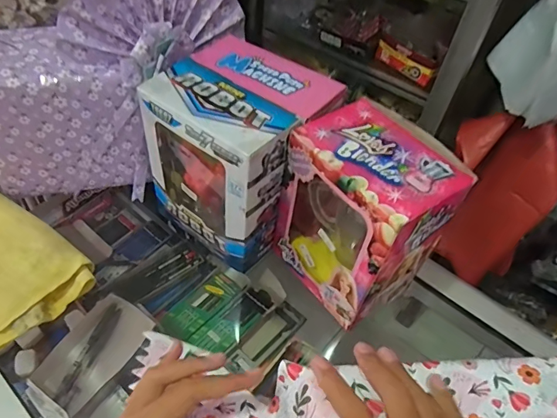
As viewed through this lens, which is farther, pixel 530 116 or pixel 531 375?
pixel 530 116

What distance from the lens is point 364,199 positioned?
297 millimetres

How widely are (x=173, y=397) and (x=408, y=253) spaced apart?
193 mm

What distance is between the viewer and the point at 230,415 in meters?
0.283

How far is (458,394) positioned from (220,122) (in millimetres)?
243

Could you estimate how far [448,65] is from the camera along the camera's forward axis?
0.927m

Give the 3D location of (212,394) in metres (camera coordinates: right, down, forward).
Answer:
(-0.039, 0.109, 0.244)

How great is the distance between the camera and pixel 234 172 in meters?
0.323

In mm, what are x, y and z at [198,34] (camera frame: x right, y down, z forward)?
(-76, -159, 417)

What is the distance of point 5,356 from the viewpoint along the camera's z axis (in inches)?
19.81

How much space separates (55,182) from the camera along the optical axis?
43.8 cm

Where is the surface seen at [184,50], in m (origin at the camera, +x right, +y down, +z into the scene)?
(-0.082, -0.134, 0.384)

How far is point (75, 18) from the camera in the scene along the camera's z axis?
0.356 meters

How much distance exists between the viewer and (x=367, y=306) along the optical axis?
0.359 meters

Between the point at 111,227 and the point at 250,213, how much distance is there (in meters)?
0.409

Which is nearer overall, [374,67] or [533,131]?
[533,131]

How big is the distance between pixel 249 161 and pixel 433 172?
0.406 ft

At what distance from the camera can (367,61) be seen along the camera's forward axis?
112.2cm

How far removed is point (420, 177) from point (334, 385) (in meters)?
0.147

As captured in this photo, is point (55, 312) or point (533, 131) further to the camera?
point (533, 131)

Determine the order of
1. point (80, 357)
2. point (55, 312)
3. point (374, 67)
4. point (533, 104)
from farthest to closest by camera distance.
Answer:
point (374, 67) → point (533, 104) → point (80, 357) → point (55, 312)

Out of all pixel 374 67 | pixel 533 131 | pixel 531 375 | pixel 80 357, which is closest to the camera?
pixel 531 375

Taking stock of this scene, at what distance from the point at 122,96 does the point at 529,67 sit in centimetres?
76.9
